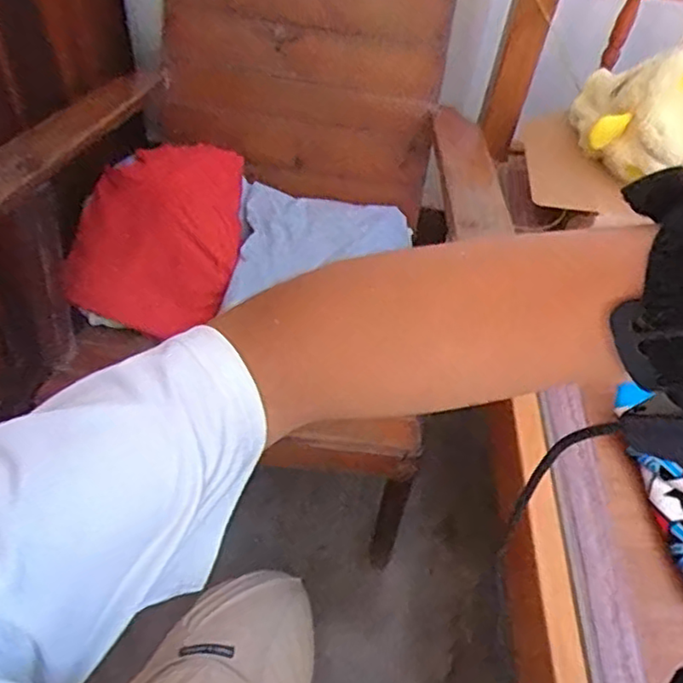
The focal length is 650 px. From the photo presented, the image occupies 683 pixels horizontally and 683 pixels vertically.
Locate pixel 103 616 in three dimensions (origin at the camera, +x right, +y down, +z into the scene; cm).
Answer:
(-10.2, 11.8, 27.7)

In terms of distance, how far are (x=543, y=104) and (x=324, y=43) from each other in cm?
35.2

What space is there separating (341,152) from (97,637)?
3.034 feet

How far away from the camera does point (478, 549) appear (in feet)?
3.396

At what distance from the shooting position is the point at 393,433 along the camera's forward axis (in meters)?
0.768

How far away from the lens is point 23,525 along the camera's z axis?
224mm

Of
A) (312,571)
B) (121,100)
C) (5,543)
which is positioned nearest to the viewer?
(5,543)

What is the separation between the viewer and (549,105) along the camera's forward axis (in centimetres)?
102.0

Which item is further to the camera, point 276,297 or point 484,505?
point 484,505

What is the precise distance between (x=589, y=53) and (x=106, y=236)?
2.782 ft

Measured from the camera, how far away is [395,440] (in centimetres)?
76.8

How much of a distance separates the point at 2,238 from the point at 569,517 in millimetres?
664

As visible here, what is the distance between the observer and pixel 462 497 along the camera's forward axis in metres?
1.080

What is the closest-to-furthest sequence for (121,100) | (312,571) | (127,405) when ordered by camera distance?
1. (127,405)
2. (121,100)
3. (312,571)

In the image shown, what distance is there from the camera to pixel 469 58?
1024 millimetres

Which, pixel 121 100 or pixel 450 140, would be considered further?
pixel 450 140

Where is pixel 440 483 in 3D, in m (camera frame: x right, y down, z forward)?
(0.167, 0.238, 1.092)

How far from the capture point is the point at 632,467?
0.708 m

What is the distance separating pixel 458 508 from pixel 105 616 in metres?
0.865

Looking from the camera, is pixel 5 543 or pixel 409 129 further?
pixel 409 129

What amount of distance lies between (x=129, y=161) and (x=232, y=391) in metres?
0.798

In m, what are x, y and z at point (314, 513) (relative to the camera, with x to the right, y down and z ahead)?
(-0.043, 0.278, 1.051)

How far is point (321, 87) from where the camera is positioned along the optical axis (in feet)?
3.343
